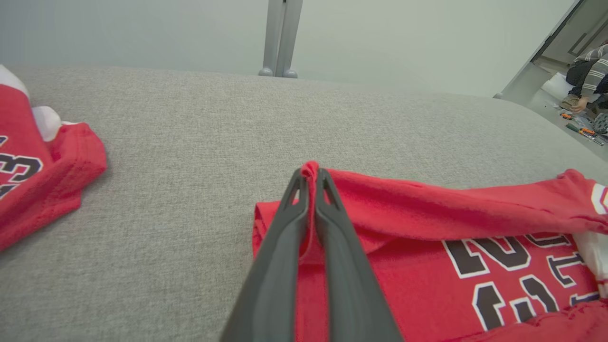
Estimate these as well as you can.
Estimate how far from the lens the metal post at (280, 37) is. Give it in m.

0.576 m

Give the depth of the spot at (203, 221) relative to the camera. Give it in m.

0.149 m

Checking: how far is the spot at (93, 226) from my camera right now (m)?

0.133 m

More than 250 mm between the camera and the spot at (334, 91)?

Yes

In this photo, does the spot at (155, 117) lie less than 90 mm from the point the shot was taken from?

No

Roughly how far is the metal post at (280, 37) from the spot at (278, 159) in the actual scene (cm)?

48.9 cm

